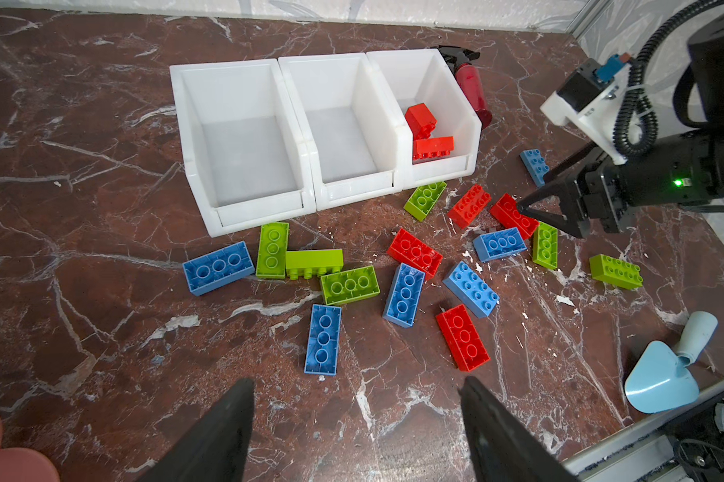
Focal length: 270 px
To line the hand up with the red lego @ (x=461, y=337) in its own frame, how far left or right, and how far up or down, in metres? Right: 0.127 metres and down: 0.152 metres.
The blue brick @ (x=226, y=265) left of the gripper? Yes.
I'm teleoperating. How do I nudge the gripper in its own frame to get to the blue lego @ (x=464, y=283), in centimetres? Right: 13.8 centimetres, down: 11.0 centimetres and forward: 21.7 centimetres.
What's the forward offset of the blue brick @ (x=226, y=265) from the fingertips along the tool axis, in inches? 7.7 inches.
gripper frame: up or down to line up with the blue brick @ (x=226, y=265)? Down.
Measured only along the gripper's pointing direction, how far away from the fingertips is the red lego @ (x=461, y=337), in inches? 6.9 inches.
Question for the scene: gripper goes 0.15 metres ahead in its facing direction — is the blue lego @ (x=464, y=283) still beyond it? Yes.
